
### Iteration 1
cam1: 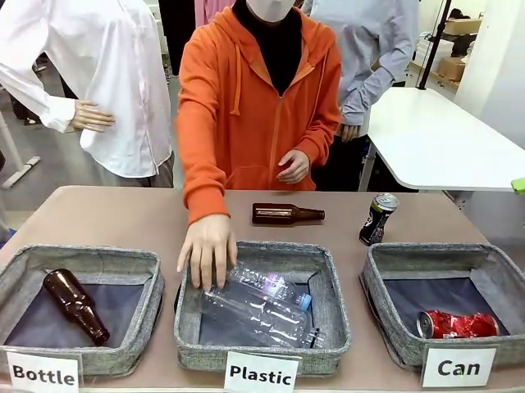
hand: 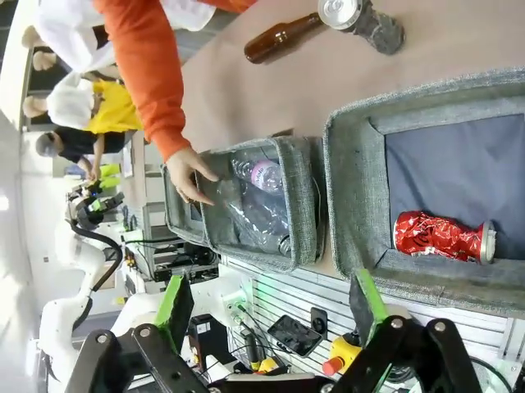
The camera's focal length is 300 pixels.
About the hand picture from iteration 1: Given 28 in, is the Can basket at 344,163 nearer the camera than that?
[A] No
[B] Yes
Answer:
B

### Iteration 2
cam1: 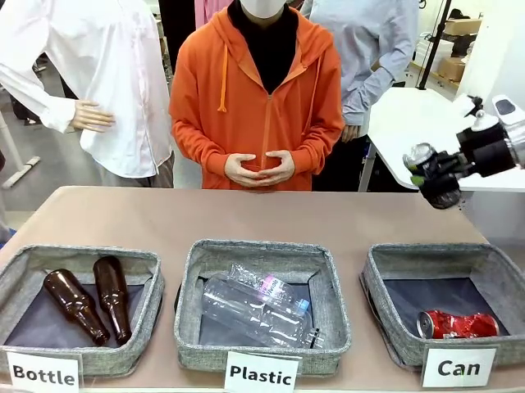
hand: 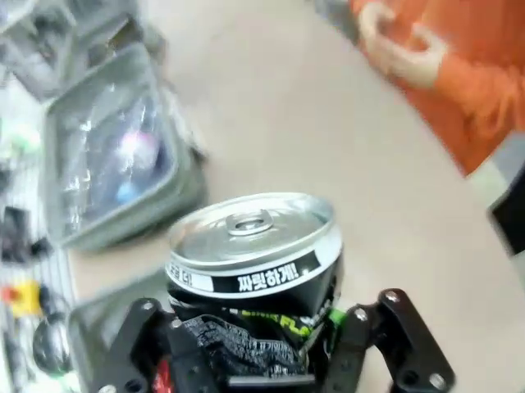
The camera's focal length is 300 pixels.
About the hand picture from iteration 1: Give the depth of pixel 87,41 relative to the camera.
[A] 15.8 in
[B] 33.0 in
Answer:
B
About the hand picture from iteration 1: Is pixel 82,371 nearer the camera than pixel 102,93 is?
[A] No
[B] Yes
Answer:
B

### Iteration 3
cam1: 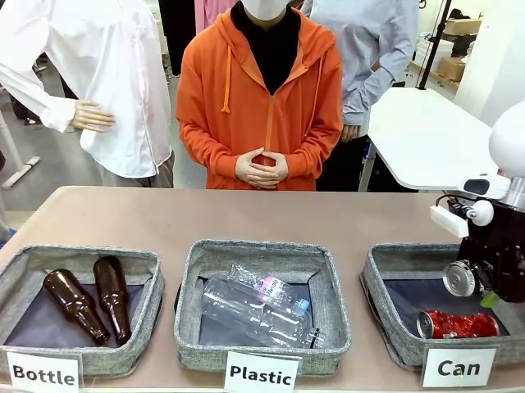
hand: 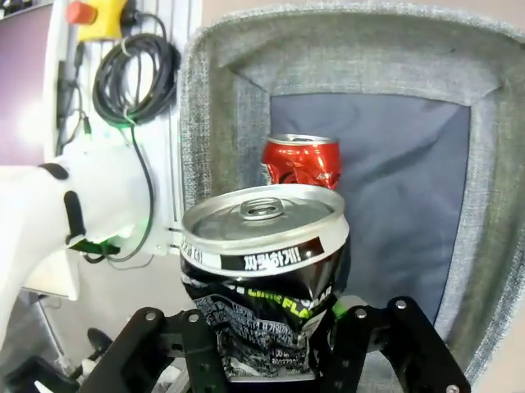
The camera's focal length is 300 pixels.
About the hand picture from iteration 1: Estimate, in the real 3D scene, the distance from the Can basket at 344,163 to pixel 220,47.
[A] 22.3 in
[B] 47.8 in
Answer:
A
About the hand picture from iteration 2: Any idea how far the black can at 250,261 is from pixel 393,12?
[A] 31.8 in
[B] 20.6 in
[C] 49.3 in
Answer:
B
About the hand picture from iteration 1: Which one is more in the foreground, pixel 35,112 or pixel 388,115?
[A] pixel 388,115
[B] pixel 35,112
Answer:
A
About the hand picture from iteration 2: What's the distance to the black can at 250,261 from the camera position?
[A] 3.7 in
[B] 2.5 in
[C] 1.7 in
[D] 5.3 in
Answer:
A
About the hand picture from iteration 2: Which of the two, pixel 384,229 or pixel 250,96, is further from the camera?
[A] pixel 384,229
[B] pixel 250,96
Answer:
B
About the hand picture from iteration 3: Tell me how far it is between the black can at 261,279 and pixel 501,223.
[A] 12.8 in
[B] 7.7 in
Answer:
B
